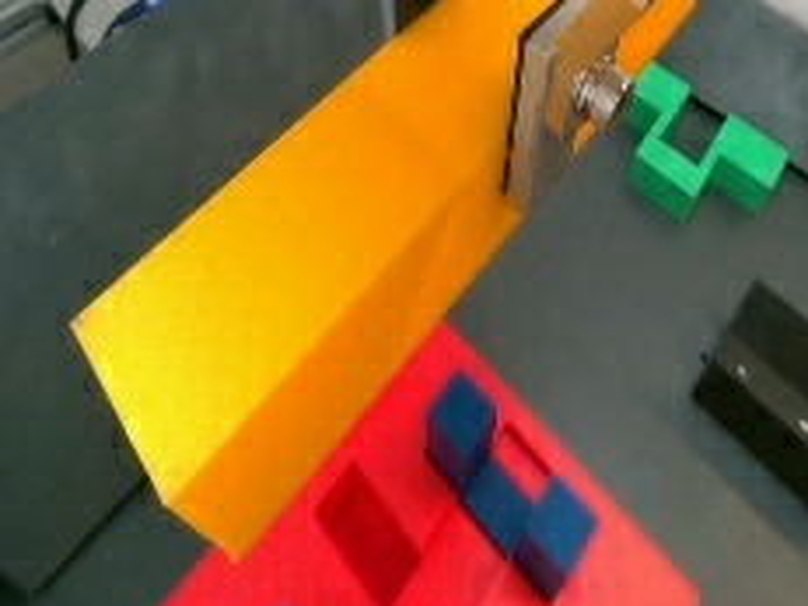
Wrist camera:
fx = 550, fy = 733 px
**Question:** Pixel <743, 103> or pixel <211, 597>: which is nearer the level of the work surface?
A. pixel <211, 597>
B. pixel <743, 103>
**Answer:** B. pixel <743, 103>

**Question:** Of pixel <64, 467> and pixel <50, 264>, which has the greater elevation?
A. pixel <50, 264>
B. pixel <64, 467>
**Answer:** A. pixel <50, 264>

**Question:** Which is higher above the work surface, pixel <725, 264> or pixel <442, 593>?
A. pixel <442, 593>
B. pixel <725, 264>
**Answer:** A. pixel <442, 593>

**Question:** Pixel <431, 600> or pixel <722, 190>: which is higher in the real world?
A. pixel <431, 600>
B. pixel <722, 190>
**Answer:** A. pixel <431, 600>

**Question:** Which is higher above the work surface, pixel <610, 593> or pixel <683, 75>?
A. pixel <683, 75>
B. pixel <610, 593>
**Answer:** B. pixel <610, 593>

